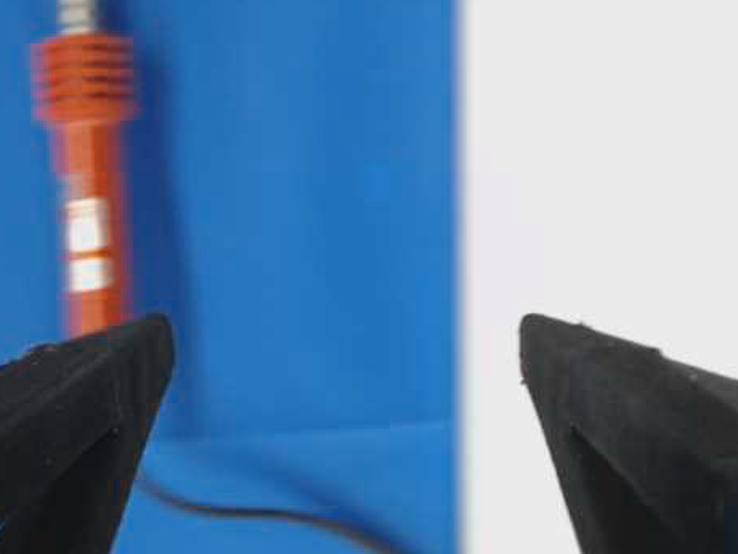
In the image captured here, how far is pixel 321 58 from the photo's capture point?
1.060 ft

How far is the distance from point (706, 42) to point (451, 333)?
0.123 metres

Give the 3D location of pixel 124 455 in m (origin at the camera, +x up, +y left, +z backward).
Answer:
(-0.024, 0.033, -0.140)

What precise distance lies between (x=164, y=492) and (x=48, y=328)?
63 mm

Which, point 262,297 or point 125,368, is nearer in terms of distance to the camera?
point 125,368

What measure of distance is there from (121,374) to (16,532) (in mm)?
22

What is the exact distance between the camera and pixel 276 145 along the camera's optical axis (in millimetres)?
324

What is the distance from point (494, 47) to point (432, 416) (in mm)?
120

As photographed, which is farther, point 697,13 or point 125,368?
point 697,13

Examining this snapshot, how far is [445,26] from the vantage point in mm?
326

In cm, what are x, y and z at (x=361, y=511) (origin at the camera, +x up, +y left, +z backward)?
(-7.7, 0.2, -34.1)

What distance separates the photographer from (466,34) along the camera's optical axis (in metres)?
0.327

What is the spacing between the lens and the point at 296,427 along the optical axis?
0.335 meters

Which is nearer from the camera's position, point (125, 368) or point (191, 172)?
point (125, 368)

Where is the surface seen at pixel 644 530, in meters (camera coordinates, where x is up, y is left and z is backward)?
(-0.030, -0.033, -0.123)

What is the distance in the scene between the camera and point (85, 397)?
11.7cm

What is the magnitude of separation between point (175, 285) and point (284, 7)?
0.092 metres

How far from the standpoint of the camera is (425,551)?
13.61 inches

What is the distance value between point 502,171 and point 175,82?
0.106m

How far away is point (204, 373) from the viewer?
32.9 cm

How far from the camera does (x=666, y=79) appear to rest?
1.100 feet
